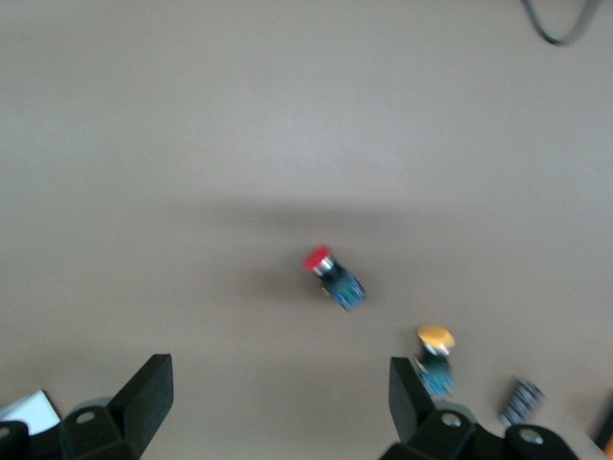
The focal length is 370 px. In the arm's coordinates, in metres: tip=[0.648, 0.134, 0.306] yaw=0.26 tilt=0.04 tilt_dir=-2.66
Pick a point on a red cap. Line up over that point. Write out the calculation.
Red cap: pixel (311, 263)
Where the gripper would land: (306, 248)
Gap right in the picture ≈ 0.007 m
Gap up in the picture ≈ -0.014 m
Picture right, in the arm's axes = (cos(yaw), sin(yaw)) = (cos(0.26), sin(0.26)) = (0.966, 0.257)
Picture up, in the arm's axes = (-sin(yaw), cos(yaw)) = (-0.257, 0.966)
Move = gap right × picture right + gap up × picture up = 0.007 × (0.966, 0.257) + (-0.014) × (-0.257, 0.966) = (0.010, -0.012) m
Goal = tip + move = (0.648, 0.134) + (0.010, -0.012) = (0.658, 0.122) m
Length of the move = √(0.010² + (-0.012)²) = 0.016 m
Lined up before the move (within 0.02 m)? 0.016 < 0.02, so yes
